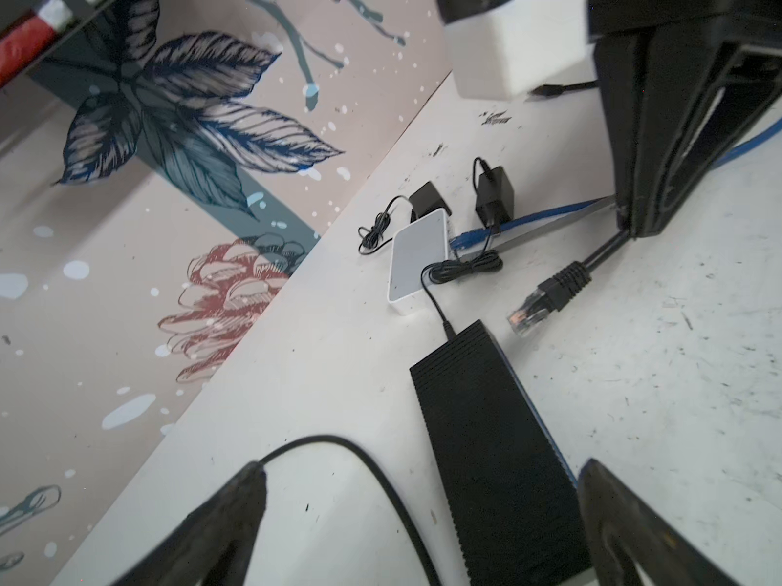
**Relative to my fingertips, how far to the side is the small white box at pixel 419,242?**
Estimate: 4 mm right.

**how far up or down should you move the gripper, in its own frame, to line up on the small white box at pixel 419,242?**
The gripper should go 30 mm down.

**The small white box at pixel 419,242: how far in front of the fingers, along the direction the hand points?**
Around 268 mm to go.

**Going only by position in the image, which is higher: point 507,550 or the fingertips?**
The fingertips are higher in the image.

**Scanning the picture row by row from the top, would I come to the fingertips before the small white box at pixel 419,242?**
No.

